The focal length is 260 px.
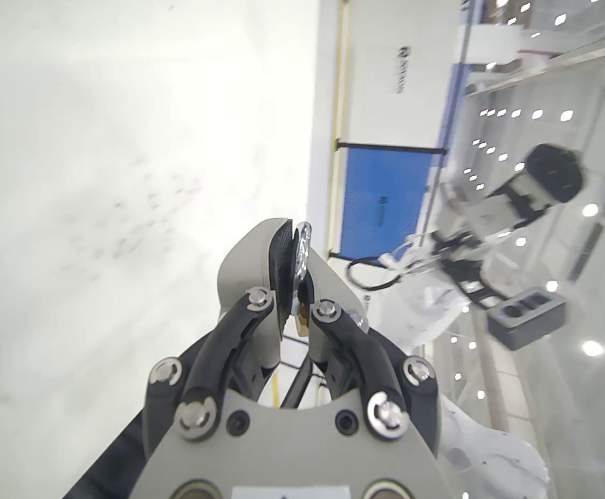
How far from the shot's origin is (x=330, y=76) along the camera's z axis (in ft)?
7.54

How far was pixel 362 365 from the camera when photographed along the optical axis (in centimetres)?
7.4

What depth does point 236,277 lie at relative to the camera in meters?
0.11

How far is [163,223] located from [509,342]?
34.5cm

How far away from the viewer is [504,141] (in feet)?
20.70

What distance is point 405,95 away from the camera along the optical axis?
2289 millimetres

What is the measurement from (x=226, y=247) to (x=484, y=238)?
30.4 cm

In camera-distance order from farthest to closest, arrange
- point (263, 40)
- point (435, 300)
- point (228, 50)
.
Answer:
point (435, 300)
point (263, 40)
point (228, 50)

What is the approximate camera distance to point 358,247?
10.739 ft

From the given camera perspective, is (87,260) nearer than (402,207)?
Yes

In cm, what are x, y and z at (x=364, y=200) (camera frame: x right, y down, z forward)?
(71.4, -55.9, 295.0)

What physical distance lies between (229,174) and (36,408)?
0.912 feet

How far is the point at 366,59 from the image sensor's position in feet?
7.47

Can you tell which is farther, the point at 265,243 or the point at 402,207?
the point at 402,207

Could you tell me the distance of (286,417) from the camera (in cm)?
6.3

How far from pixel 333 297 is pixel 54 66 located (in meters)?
0.21

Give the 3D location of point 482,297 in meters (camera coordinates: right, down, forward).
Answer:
(0.208, 0.056, 0.294)

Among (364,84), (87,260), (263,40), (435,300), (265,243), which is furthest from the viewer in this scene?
(364,84)

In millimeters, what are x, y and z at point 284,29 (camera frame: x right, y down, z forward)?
(-26, -315, 351)

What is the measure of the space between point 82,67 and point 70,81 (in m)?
0.01

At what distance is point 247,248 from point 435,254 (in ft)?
0.92

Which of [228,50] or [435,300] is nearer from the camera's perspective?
[228,50]

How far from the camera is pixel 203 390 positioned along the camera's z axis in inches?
2.59
